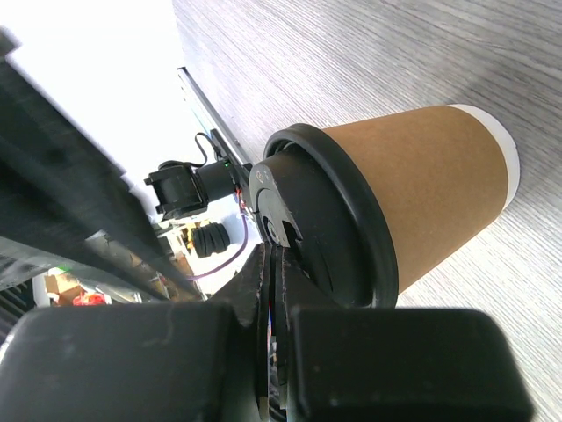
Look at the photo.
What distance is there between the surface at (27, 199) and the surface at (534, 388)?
About 26.5 centimetres apart.
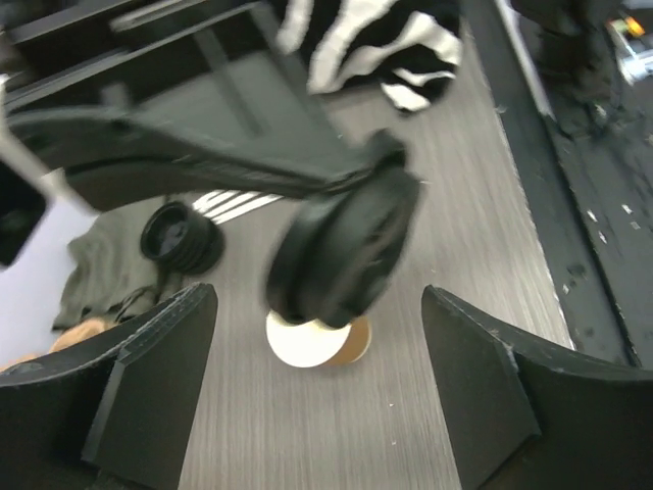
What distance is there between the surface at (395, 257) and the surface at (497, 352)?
About 9.4 centimetres apart.
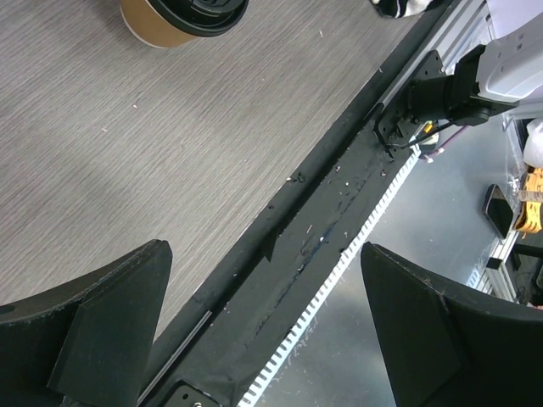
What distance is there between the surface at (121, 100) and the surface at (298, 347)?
About 36.5 centimetres apart.
